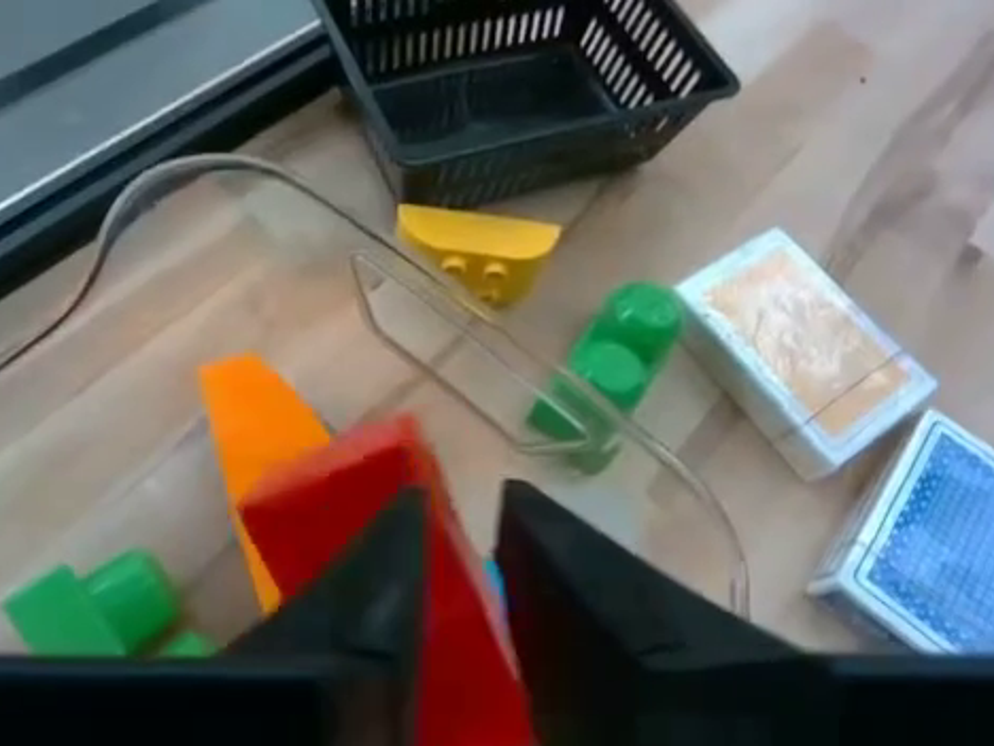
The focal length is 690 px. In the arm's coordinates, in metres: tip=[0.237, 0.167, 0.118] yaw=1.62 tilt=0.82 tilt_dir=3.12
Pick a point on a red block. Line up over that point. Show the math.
Red block: pixel (309, 506)
Where the gripper would land: (402, 628)
Error right in the image ≈ -0.026 m
Error up in the image ≈ 0.004 m
Image right, in the arm's axes = (cos(yaw), sin(yaw)) = (cos(1.62), sin(1.62)) = (-0.049, 0.999)
Image up, in the arm's axes = (-sin(yaw), cos(yaw)) = (-0.999, -0.049)
Move = error right · image right + error up · image up = -0.026 · (-0.049, 0.999) + 0.004 · (-0.999, -0.049) = (-0.003, -0.026) m
Goal = tip + move = (0.237, 0.167) + (-0.003, -0.026) = (0.234, 0.141) m
Length of the move = √((-0.003)² + (-0.026)²) = 0.026 m
Lined up to begin with (within 0.02 m)? 0.026 ≥ 0.02, so no
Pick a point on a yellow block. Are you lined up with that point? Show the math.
Yellow block: pixel (489, 247)
Where the gripper would land: (402, 628)
Error right in the image ≈ 0.030 m
Error up in the image ≈ 0.133 m
Image right, in the arm's axes = (cos(yaw), sin(yaw)) = (cos(1.62), sin(1.62)) = (-0.049, 0.999)
Image up, in the arm's axes = (-sin(yaw), cos(yaw)) = (-0.999, -0.049)
Move = error right · image right + error up · image up = 0.030 · (-0.049, 0.999) + 0.133 · (-0.999, -0.049) = (-0.134, 0.023) m
Goal = tip + move = (0.237, 0.167) + (-0.134, 0.023) = (0.103, 0.190) m
Length of the move = √((-0.134)² + 0.023²) = 0.136 m
Lined up (within 0.02 m)? 0.136 ≥ 0.02, so no
